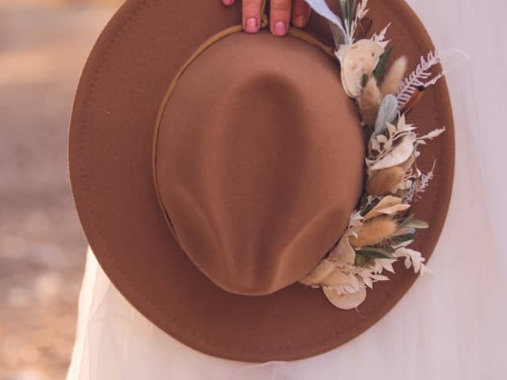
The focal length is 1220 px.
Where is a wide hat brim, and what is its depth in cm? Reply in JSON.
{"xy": [133, 194], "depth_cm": 109.4}
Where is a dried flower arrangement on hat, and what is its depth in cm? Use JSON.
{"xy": [382, 153], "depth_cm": 103.7}
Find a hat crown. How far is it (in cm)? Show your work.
Pixel: (258, 160)
Endpoints: (251, 293), (265, 33)
Size in the image = sqrt((265 - 251)**2 + (293 - 33)**2) = 260 px
Real size ~ 21.9 cm
Distance from the camera = focal length * real size / size in the image = 1220 * 21.9 / 260 = 102.8 cm
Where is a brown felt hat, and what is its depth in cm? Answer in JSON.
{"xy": [238, 161], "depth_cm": 102.1}
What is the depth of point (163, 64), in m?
1.085
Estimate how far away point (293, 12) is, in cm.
107.5
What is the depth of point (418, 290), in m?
1.134
